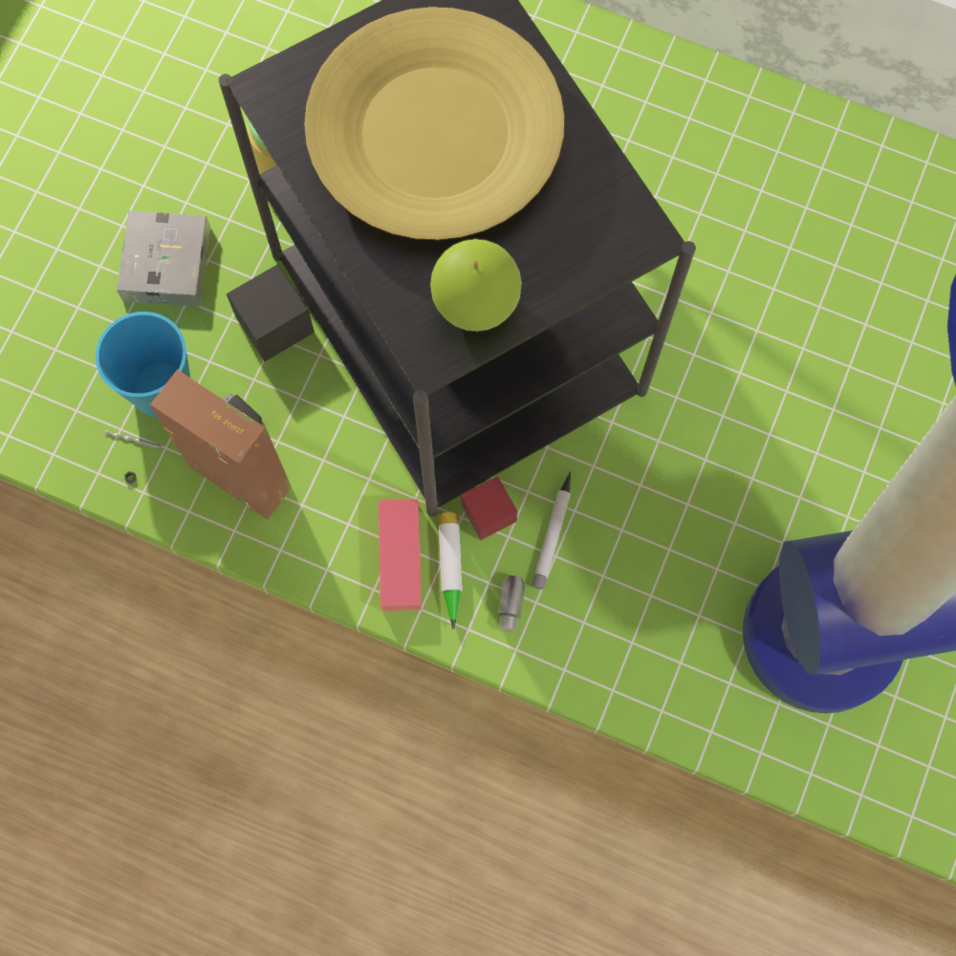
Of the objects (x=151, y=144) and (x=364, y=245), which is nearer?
(x=364, y=245)

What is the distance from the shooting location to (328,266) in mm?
1261

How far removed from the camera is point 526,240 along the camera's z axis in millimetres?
1098

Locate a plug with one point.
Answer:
[510, 602]

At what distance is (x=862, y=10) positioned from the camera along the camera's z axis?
1.358 metres

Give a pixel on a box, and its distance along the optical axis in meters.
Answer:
[163,258], 1.410 meters

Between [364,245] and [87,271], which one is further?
[87,271]

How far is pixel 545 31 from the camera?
1510mm

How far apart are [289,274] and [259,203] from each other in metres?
0.124

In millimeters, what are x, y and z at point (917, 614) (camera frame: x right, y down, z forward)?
(313, 97, 1062)

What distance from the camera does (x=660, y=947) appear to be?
6.160 feet

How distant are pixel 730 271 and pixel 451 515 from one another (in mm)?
366

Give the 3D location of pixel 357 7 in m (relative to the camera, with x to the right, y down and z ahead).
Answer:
(-0.123, -0.480, 1.517)

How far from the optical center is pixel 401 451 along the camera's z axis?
1.380 metres

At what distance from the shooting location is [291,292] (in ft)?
4.495

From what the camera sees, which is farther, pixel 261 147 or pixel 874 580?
pixel 261 147

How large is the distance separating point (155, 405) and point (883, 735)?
69.1 cm

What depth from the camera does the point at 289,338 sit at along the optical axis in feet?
4.579

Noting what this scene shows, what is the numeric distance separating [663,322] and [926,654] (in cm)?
33.6
